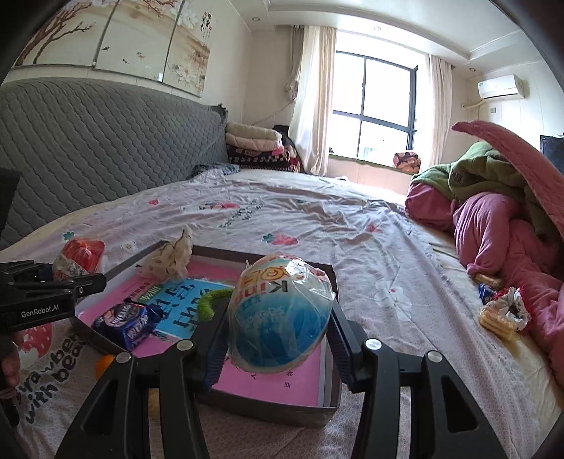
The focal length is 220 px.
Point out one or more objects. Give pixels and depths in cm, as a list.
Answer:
- blue biscuit packet [129,323]: 16.3 cm
- blue-and-white wrapped egg [280,318]: 8.4 cm

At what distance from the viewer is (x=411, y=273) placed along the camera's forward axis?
1.198 ft

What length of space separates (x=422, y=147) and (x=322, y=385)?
10.961ft

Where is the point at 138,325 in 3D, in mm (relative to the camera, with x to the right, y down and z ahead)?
(-140, 77, 170)

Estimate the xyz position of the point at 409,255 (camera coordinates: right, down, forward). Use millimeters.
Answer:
(294, 20, 429)

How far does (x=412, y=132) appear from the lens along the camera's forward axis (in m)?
2.689

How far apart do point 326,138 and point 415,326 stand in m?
2.654

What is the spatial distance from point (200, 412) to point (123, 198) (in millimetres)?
904

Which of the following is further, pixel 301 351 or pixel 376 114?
pixel 376 114

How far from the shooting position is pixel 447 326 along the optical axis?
227mm

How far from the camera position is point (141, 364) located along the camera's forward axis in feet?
0.202

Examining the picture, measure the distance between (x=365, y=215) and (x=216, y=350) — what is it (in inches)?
27.21

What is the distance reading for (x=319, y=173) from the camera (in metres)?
2.542

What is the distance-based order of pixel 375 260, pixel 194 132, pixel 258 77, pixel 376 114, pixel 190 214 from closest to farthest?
pixel 375 260 → pixel 190 214 → pixel 194 132 → pixel 258 77 → pixel 376 114

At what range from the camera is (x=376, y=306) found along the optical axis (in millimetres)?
273

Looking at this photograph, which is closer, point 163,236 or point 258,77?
point 163,236

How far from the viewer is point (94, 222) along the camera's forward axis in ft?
1.417

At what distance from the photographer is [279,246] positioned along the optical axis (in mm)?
439
